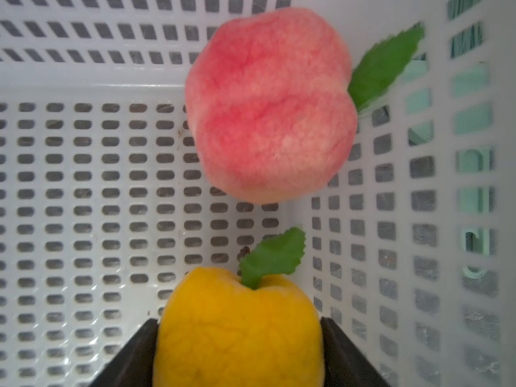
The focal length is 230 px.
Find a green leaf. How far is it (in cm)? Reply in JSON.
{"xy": [385, 59], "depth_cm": 8.6}
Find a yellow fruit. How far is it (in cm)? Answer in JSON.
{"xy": [238, 361], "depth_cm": 7.5}
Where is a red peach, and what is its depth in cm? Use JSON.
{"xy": [270, 107], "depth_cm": 7.8}
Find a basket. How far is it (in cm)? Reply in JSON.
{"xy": [64, 210], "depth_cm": 13.8}
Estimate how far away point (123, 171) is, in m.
0.140
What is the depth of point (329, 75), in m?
0.081
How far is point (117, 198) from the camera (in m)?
0.140
